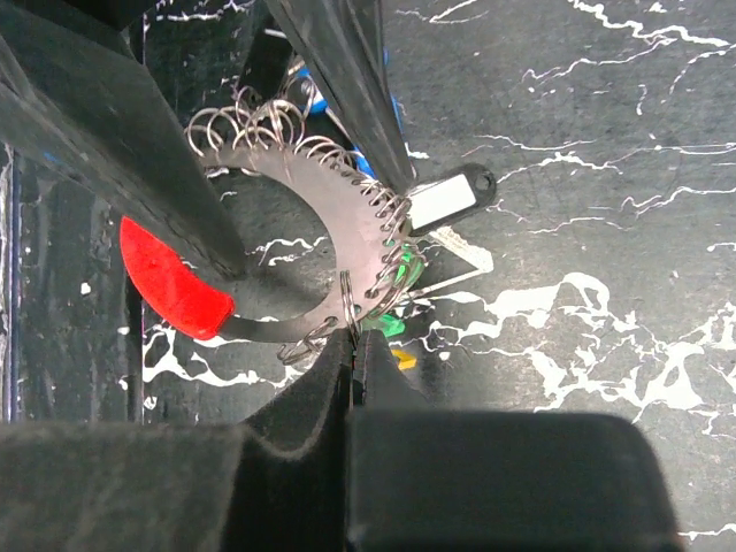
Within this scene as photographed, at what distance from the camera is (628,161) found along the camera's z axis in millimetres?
209

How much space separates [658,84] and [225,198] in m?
0.200

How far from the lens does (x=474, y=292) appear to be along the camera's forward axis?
218 mm

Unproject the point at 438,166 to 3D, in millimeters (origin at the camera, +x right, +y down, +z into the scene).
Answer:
(32, -49, 223)

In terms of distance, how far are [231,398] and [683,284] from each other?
20.5 centimetres

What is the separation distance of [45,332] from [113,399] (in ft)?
0.164

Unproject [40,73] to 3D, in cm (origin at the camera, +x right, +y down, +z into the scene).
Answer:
(-6.2, -3.9, 9.6)

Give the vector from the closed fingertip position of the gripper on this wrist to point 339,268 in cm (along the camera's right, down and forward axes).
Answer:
(-0.7, -2.2, 2.7)

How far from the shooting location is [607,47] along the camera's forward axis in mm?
213

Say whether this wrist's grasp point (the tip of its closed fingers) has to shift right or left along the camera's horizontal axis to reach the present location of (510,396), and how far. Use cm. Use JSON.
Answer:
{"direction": "right", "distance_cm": 6.4}

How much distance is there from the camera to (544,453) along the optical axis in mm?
32

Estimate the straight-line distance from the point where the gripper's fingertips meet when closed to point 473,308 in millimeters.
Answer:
84

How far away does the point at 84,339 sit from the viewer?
0.826ft

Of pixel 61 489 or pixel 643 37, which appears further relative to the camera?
pixel 643 37

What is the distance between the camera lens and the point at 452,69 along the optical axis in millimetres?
224

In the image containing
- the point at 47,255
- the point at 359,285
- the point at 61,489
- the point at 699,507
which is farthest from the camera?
the point at 47,255

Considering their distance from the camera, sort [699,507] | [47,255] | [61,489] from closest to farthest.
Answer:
[61,489] → [699,507] → [47,255]

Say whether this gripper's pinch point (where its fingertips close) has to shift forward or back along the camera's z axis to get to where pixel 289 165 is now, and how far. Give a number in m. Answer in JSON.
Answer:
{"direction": "forward", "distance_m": 0.053}

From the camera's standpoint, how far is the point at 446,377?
0.715ft

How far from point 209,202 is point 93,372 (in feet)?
0.550

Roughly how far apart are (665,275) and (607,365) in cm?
4.5

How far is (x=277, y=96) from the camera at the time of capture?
0.779 ft

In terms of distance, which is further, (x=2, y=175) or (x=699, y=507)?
(x=2, y=175)

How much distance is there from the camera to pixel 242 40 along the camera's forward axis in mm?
243

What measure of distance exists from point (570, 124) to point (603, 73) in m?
0.026

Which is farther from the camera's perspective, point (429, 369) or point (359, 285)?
point (429, 369)

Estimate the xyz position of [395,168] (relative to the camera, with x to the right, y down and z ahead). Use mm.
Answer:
(6, -23, 108)
